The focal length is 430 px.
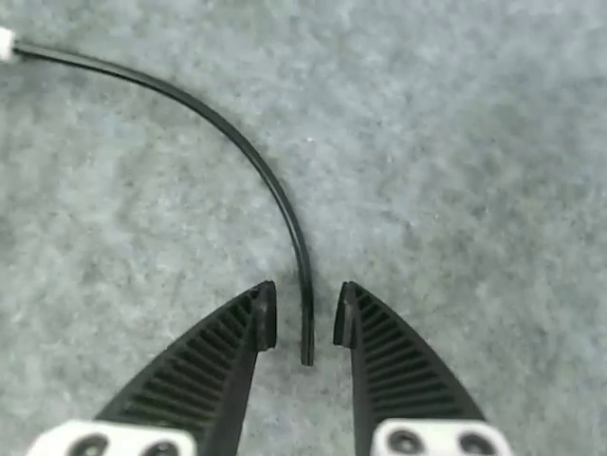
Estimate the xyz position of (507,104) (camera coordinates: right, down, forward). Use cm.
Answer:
(6.0, -3.8, 13.2)

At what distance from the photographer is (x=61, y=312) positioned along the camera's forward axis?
0.390ft

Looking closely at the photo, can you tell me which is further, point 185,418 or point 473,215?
point 473,215

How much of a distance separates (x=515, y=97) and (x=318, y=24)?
0.211ft

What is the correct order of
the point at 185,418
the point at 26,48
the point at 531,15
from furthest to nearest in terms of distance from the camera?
1. the point at 531,15
2. the point at 26,48
3. the point at 185,418

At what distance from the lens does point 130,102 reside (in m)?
0.116

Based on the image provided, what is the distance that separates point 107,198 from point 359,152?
2.84 inches

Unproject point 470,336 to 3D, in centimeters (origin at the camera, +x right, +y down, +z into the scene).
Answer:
(5.1, 3.5, 13.8)

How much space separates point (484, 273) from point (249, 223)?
76 mm

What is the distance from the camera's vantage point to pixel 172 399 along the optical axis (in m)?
0.083

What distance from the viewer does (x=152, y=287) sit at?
0.122 metres

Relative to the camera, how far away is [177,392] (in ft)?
0.277

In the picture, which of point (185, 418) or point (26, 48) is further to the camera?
point (26, 48)

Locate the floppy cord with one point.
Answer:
(276,190)

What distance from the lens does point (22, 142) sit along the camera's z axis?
0.113 metres

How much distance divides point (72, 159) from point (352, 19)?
86mm

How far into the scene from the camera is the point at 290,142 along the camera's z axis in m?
0.123

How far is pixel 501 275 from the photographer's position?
5.41 inches
